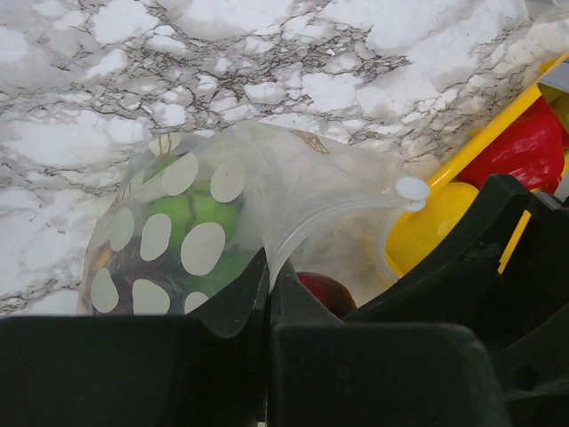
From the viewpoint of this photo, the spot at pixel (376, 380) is 2.9cm away.
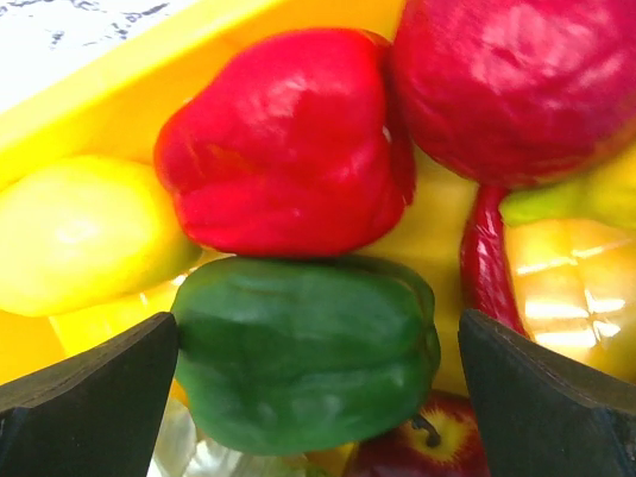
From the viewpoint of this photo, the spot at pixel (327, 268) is 14.7cm away.
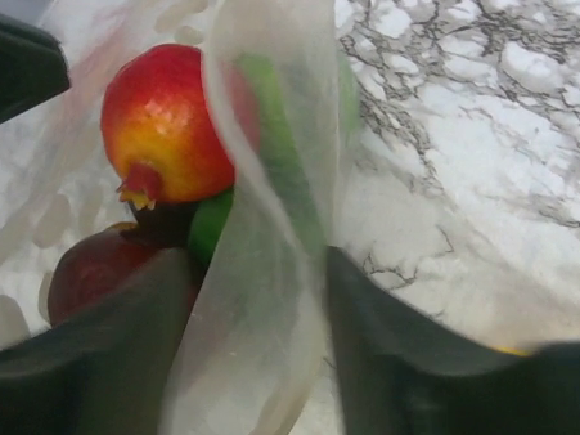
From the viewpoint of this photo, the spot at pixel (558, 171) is 28.0cm away.
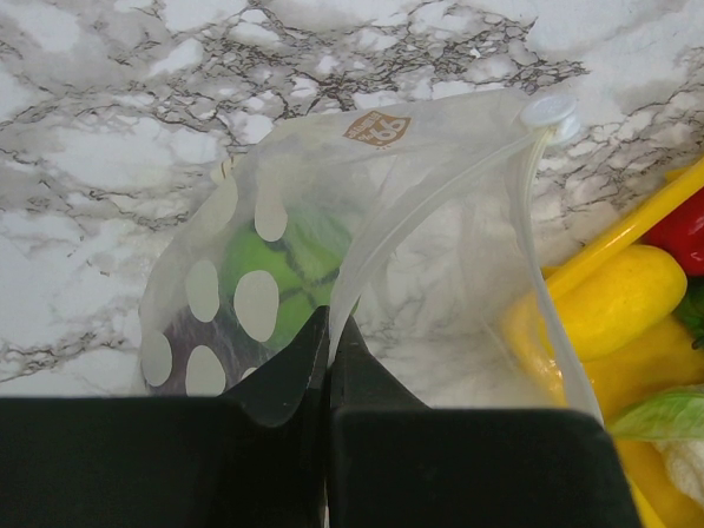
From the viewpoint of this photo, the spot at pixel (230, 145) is 32.3cm away.
